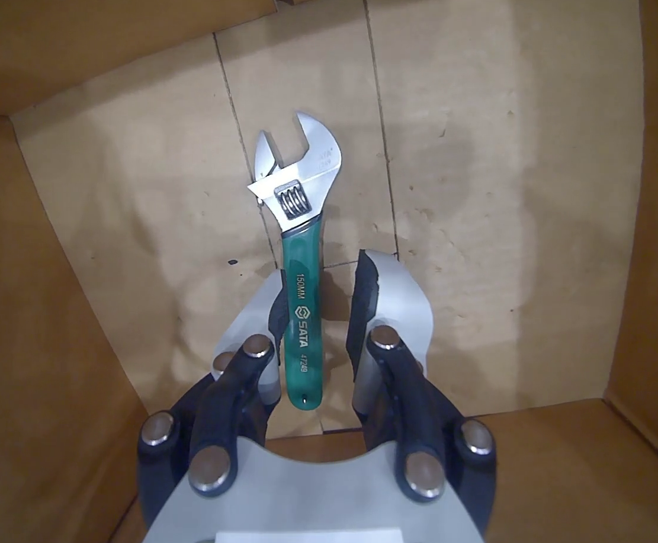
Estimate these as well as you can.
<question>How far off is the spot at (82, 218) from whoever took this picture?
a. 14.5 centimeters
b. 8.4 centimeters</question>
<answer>a</answer>
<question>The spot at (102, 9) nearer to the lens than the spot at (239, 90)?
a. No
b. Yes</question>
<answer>b</answer>
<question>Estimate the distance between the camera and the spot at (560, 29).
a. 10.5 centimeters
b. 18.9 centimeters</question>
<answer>a</answer>
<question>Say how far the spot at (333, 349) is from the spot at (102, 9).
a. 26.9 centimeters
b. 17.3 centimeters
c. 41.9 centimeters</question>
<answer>b</answer>
